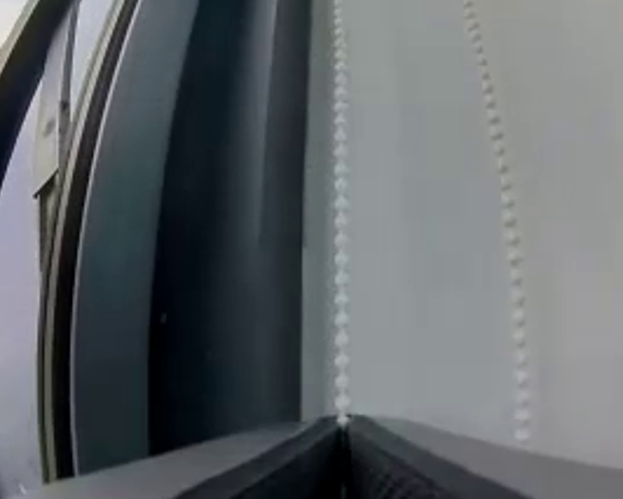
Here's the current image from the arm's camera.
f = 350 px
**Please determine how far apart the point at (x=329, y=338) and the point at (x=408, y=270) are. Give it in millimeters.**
46 millimeters.

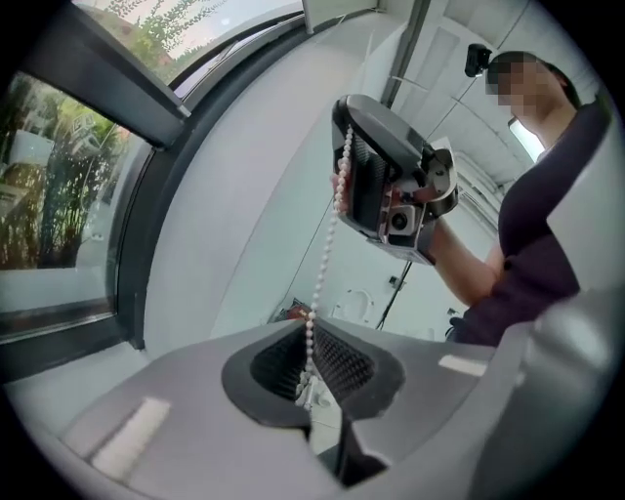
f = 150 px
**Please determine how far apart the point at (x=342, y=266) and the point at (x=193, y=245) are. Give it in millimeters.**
1584 millimeters.

